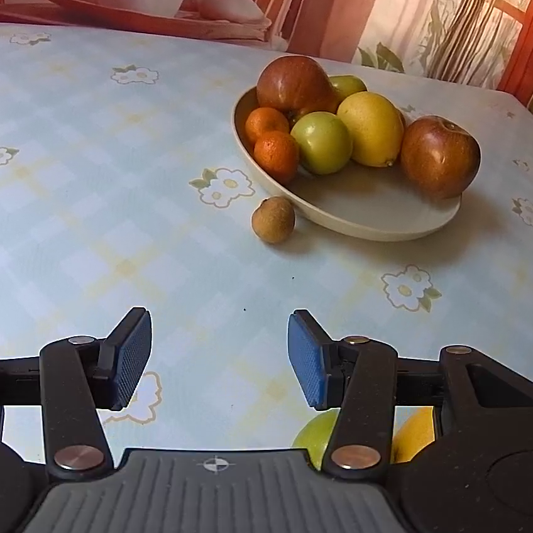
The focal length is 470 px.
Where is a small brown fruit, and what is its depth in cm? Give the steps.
Location: (273, 220)
Endpoints: (258, 236), (291, 203)
Apparent size = sqrt((291 - 258)^2 + (236 - 203)^2) = 47 px
True size ≈ 2.9 cm
Depth = focal length * true size / apparent size = 470 * 2.9 / 47 = 29.0 cm
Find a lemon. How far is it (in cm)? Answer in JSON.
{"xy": [374, 124], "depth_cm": 34.3}
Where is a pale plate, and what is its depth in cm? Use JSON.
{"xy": [364, 203], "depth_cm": 34.2}
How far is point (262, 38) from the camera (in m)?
0.63
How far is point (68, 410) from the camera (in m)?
0.07
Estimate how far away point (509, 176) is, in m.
0.43
